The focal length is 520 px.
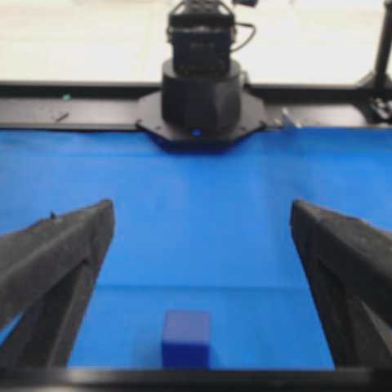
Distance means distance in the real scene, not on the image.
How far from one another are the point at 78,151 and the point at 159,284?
11.45 inches

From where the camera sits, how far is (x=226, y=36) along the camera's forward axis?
0.727 m

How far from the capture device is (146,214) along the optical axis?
633 millimetres

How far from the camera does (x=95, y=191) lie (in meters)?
0.669

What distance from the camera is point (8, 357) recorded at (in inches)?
4.85

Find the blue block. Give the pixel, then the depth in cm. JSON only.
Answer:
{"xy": [187, 336], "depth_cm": 42.8}

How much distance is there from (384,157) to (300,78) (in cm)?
135.5

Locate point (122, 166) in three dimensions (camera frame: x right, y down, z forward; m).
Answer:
(-0.102, -0.041, 0.718)

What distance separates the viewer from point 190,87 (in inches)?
28.74

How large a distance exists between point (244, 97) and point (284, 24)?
6.351 ft

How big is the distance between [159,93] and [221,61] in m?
0.154

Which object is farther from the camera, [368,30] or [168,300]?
[368,30]

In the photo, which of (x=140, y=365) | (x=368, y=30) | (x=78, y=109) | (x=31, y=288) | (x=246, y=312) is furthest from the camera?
(x=368, y=30)

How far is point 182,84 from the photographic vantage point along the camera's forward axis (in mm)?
732

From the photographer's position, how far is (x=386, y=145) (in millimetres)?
761

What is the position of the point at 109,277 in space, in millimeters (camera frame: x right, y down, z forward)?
(-91, 85, 545)

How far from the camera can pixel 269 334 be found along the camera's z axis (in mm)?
487

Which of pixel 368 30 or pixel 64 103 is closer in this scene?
pixel 64 103
